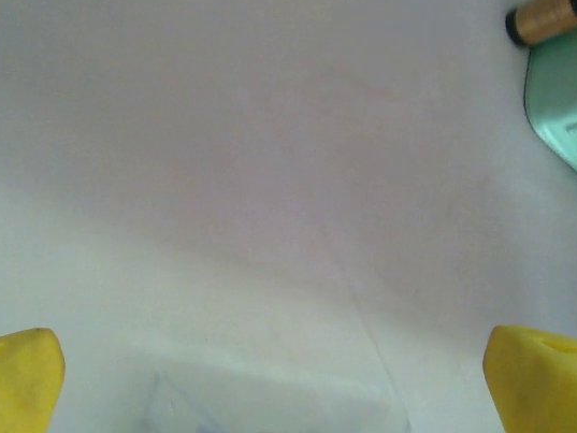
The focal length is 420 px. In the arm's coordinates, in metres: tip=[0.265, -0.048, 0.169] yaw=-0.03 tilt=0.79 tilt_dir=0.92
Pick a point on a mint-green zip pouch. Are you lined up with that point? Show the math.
Mint-green zip pouch: pixel (576, 116)
Going straight down, the gripper lands at: (127, 299)
Offset right in the picture: about 0.394 m
Offset up in the picture: about 0.152 m
Picture right, in the arm's axes = (cos(yaw), sin(yaw)) = (cos(-0.03), sin(-0.03)) = (1.000, -0.030)
Picture up, in the arm's axes = (-sin(yaw), cos(yaw)) = (0.030, 1.000)
Move = offset right * picture right + offset up * picture up = 0.394 * (1.000, -0.030) + 0.152 * (0.030, 1.000) = (0.399, 0.140) m
Target = tip + move = (0.265, -0.048) + (0.399, 0.140) = (0.664, 0.092) m
Distance to move = sqrt(0.399^2 + 0.140^2) = 0.423 m
Lined up (within 0.02 m)? 0.423 >= 0.02, so no
